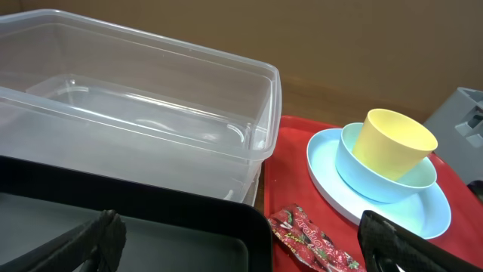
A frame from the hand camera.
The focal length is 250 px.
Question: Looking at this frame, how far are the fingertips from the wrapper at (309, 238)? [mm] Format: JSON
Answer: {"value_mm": 177}

